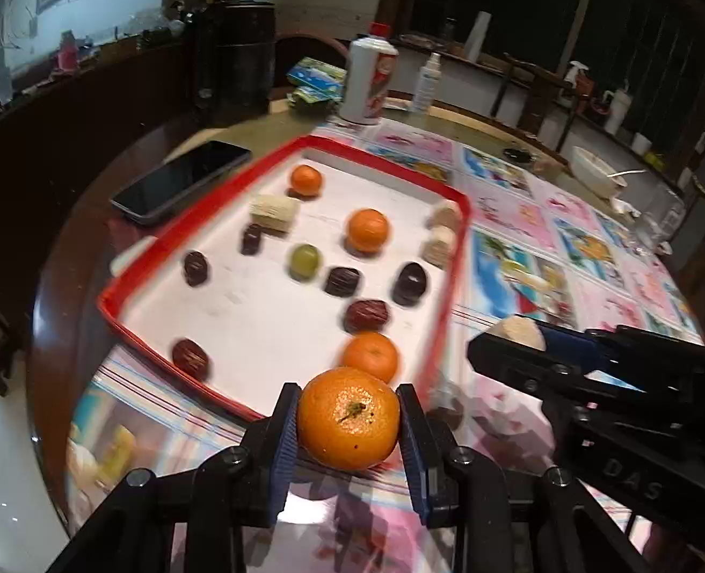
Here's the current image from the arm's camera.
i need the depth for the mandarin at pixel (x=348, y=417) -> 3.6 inches.
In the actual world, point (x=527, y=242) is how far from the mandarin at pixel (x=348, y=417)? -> 13.9 inches.
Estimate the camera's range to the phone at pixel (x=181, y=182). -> 11.6 inches.
